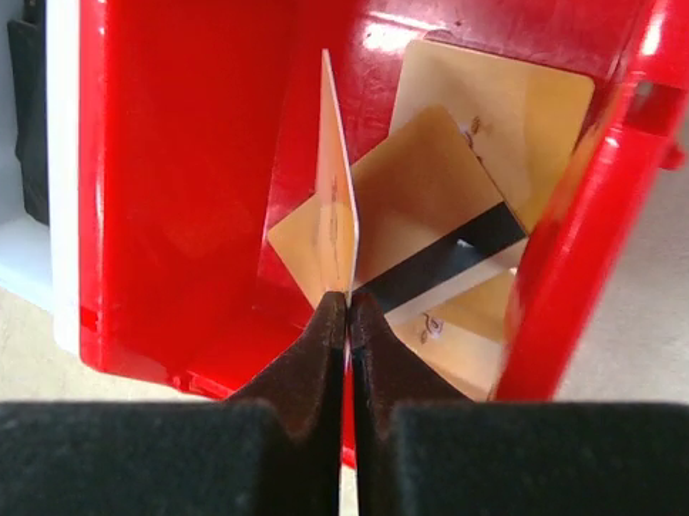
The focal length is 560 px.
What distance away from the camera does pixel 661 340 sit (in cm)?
16.9

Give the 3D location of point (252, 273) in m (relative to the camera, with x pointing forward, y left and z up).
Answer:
(0.217, 0.035, -0.006)

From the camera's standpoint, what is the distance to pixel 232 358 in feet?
0.665

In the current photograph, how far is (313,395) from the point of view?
8.2 centimetres

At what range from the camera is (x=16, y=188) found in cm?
24.9

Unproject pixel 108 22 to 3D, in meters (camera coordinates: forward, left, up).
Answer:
(0.119, 0.051, 0.051)

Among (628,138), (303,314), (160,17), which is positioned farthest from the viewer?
(303,314)

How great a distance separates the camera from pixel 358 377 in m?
0.092

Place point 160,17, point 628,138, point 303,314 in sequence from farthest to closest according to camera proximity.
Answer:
point 303,314, point 160,17, point 628,138

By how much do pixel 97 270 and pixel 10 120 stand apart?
133 millimetres

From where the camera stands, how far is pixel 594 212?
0.090m

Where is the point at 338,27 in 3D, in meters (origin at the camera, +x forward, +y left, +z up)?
(0.175, 0.002, 0.073)

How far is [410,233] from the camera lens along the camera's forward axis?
7.18 inches

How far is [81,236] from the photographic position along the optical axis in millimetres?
144

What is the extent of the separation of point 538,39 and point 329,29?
0.065 m

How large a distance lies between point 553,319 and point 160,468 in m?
0.082

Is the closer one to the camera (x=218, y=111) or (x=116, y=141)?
(x=116, y=141)

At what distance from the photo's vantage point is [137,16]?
123 mm

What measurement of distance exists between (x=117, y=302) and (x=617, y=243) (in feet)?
0.408

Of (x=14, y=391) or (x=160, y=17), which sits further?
(x=14, y=391)

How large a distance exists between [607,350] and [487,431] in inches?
6.43

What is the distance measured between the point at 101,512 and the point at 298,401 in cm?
4.9
